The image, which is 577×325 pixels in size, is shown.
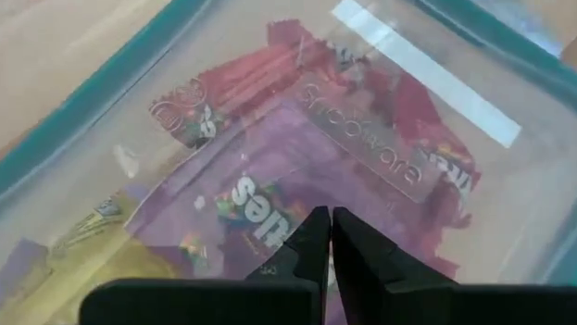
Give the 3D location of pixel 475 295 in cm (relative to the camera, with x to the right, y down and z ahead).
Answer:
(2.2, 1.5, 3.4)

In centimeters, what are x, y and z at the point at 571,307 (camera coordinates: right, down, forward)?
(3.2, 1.7, 3.3)

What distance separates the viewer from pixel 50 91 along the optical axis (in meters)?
0.194

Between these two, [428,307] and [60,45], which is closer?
[428,307]

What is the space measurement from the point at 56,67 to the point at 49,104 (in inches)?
1.03

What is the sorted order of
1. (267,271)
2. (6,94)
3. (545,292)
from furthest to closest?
(6,94) → (267,271) → (545,292)

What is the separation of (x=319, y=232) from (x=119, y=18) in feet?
0.707

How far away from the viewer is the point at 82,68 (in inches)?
7.82

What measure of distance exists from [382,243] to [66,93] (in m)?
0.216

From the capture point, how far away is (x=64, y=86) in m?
0.195

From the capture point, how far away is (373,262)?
0.063 metres

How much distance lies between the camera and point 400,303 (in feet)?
0.140

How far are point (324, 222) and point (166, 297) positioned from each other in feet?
0.186

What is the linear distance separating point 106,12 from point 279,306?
9.68 inches

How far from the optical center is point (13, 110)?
0.189 m

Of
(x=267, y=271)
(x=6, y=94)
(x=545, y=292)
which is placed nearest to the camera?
(x=545, y=292)

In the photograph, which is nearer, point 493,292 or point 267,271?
point 493,292

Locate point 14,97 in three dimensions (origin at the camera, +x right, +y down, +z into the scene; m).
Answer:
(-0.174, -0.041, 0.191)

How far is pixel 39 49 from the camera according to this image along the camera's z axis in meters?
0.200

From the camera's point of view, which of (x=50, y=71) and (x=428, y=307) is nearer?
(x=428, y=307)

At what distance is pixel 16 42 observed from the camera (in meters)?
0.199

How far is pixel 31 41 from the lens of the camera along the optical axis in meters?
0.200
